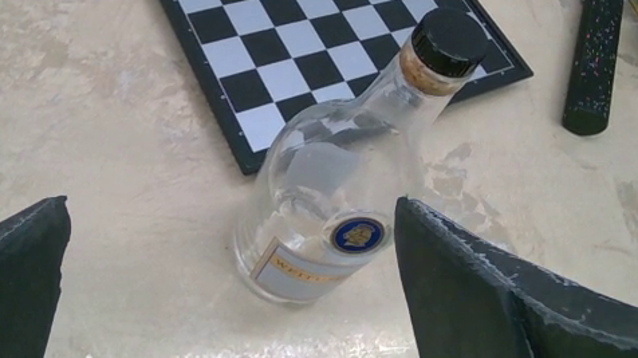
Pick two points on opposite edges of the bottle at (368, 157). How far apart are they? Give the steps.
Real size ≈ 7.4 cm
Endpoints: (294, 118), (421, 185)
Size in the image = sqrt((421 - 294)^2 + (185 - 118)^2) = 144 px
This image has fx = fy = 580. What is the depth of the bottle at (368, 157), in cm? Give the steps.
Depth = focal length * real size / size in the image = 580 * 7.4 / 144 = 29.8 cm
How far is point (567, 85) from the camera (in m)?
0.591
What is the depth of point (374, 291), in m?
0.429
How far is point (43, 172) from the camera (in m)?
0.421
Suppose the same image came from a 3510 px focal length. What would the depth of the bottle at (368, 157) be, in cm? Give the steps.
Depth = focal length * real size / size in the image = 3510 * 7.4 / 144 = 180.4 cm
